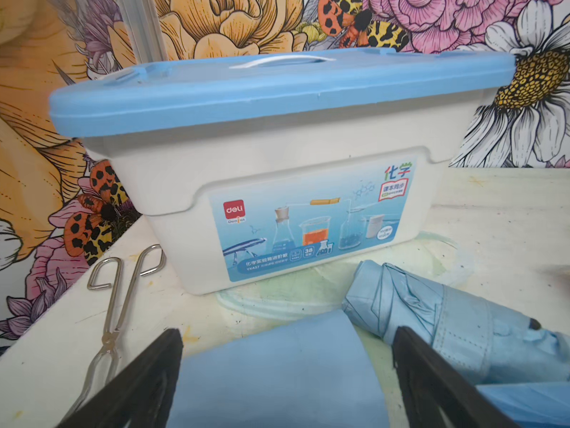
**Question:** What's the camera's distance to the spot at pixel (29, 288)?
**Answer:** 0.269 m.

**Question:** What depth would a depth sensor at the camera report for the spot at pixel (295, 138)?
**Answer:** 0.161 m.

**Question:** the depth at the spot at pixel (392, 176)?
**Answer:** 0.207 m.

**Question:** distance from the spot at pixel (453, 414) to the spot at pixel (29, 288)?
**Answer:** 0.385 m.

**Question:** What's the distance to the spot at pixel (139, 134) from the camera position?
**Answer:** 0.136 m.

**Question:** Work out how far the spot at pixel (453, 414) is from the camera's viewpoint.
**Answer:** 0.064 m.

